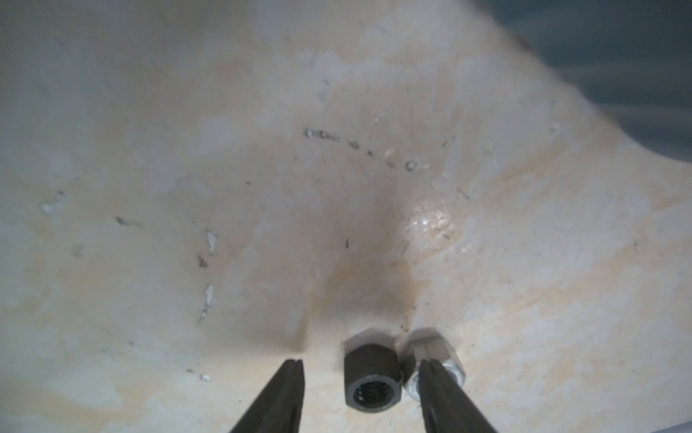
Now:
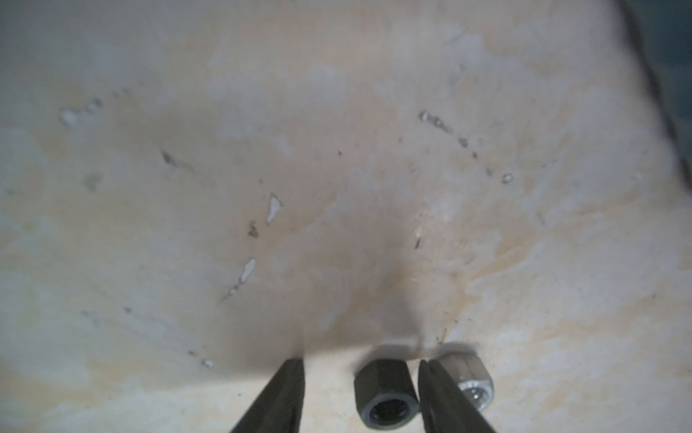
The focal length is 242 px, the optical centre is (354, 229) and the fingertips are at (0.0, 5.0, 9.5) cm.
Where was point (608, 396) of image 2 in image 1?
[626, 360]
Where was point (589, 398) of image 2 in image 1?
[602, 364]
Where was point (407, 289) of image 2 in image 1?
[354, 285]
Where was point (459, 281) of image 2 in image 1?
[402, 270]
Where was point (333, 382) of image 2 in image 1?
[317, 380]
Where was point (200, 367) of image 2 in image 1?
[200, 381]
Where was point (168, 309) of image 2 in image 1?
[160, 337]
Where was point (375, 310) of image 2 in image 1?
[331, 309]
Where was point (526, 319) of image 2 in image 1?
[489, 294]
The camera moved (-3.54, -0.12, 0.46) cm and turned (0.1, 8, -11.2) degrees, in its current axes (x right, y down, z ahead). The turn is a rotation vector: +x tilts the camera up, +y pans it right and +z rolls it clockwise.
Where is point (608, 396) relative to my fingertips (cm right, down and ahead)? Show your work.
Match in image 1: (626, 360)
Lens distortion: small
Corrected for the turn = (626, 360) rotated by (-0.1, -8, 11.2) degrees = (535, 386)
Disparity in x = 535 - 608 = -73 px
Pixels from centre = 535 - 354 = 181 px
Depth = (focal length · move right - pixels from centre · move ahead) / disparity = (242 · (-3.54) - 181 · 0.46) / (-73) = (-856.68 - 83.26) / (-73) = -939.94 / (-73) = 12.9 cm
Right of the camera ≈ 13.6 cm
Down from the camera ≈ 8.4 cm
From the fingertips = (right, down, depth) - fingertips = (13.6, 8.4, 12.9) - (0.0, 5.0, 9.5) = (13.6, 3.4, 3.4) cm
Would closing now pinch that exact spot? no
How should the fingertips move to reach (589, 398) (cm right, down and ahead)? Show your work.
Match in image 1: (602, 364)
Lens distortion: small
Corrected for the turn = (602, 364) rotated by (-0.1, -8, 11.2) degrees = (515, 387)
Disparity in x = 515 - 589 = -74 px
Pixels from centre = 515 - 354 = 161 px
Depth = (focal length · move right - pixels from centre · move ahead) / disparity = (242 · (-3.54) - 161 · 0.46) / (-74) = (-856.68 - 74.06) / (-74) = -930.74 / (-74) = 12.6 cm
Right of the camera ≈ 12.3 cm
Down from the camera ≈ 8.2 cm
From the fingertips = (right, down, depth) - fingertips = (12.3, 8.2, 12.6) - (0.0, 5.0, 9.5) = (12.3, 3.2, 3.1) cm
Would closing now pinch that exact spot? no
